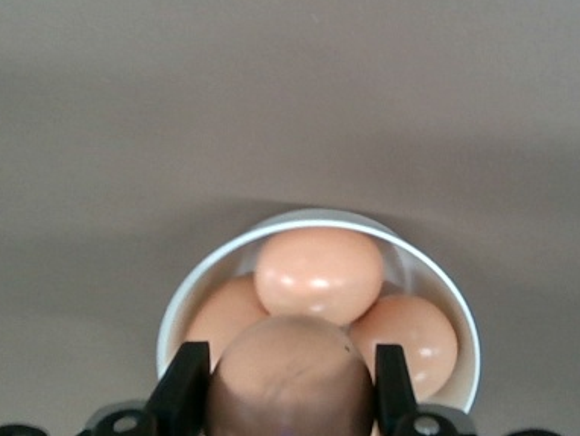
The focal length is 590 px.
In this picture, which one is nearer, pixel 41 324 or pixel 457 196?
pixel 457 196

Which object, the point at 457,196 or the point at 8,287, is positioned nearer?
the point at 457,196

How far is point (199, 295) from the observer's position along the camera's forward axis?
0.764ft

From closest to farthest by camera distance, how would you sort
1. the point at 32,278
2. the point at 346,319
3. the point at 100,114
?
the point at 346,319, the point at 100,114, the point at 32,278

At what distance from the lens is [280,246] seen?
8.22 inches

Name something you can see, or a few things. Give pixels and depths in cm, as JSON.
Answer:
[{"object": "bowl", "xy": [451, 304], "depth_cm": 22.8}, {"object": "egg", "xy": [287, 410], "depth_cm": 13.4}]

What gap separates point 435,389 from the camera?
0.221 m

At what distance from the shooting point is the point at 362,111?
22.9 centimetres

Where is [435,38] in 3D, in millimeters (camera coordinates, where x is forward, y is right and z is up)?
(217, 56, 69)

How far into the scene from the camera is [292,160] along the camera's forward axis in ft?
0.779

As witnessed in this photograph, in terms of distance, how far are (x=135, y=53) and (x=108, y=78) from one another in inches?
0.58

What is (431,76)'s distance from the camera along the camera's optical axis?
0.222 m

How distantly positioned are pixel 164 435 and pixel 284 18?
15.3 centimetres

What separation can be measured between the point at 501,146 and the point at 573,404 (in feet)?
0.422

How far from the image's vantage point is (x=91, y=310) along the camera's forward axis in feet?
0.877

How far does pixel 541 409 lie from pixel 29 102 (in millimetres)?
258

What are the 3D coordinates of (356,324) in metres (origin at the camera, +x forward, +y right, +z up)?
(0.221, 0.025, -0.039)

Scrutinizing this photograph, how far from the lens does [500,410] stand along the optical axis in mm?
271
